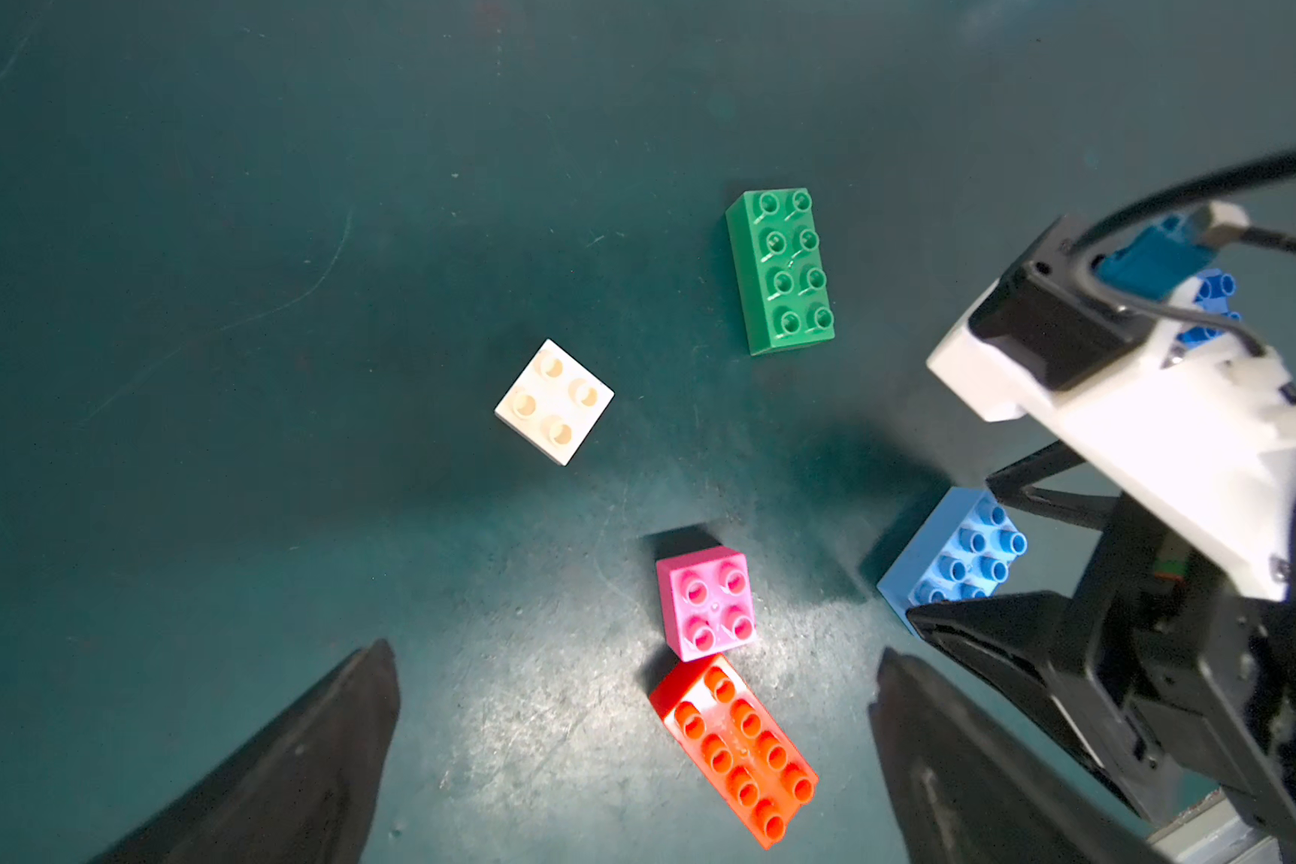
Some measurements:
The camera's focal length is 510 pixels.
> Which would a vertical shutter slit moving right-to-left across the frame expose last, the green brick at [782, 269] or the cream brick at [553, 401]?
the cream brick
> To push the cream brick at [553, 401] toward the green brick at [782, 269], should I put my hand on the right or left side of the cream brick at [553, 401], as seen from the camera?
left
